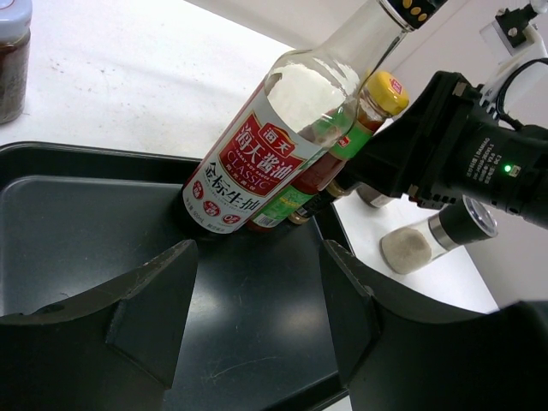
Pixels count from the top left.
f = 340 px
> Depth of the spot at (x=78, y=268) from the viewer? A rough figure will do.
9 in
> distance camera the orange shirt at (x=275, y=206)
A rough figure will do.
not in this picture
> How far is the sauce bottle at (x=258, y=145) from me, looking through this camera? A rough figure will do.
8 in
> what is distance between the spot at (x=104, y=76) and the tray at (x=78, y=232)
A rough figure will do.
7 in
